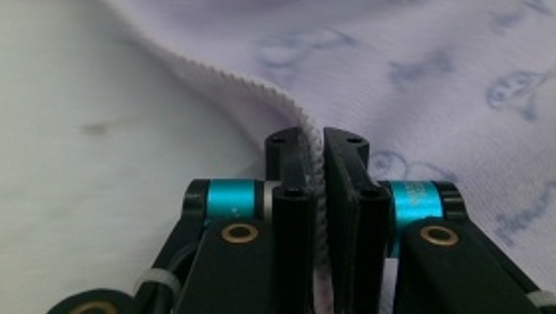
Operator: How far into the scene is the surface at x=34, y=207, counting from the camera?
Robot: In camera coordinates, the surface at x=34, y=207 has a depth of 0.112 m.
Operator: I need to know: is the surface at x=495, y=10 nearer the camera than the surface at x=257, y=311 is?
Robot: nope
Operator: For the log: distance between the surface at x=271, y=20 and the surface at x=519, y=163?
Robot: A string stretched from the surface at x=271, y=20 to the surface at x=519, y=163 would measure 0.084 m.
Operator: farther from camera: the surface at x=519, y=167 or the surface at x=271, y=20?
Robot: In terms of distance to the camera, between the surface at x=519, y=167 and the surface at x=271, y=20 the larger belongs to the surface at x=271, y=20.
